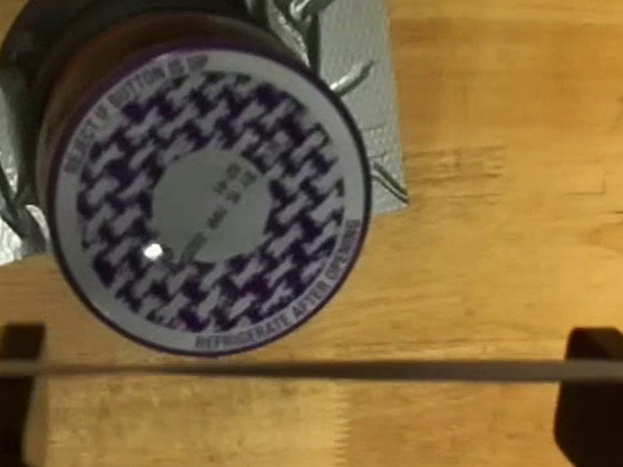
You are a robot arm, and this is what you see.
> What distance separates the spot at pixel (131, 158) from the camera in metres? A rough figure will do. Leave out the unit.
0.18
> Farther one, the spot at pixel (9, 426) or the spot at pixel (499, 206)?
spot at pixel (499, 206)
> Which is closer to where the photo was taken from, the spot at pixel (262, 375) or the spot at pixel (77, 253)?
spot at pixel (77, 253)
> The spot at pixel (77, 253) to the spot at pixel (499, 206), how far in metres? A rough figure will do. Leave out the unit.
0.20
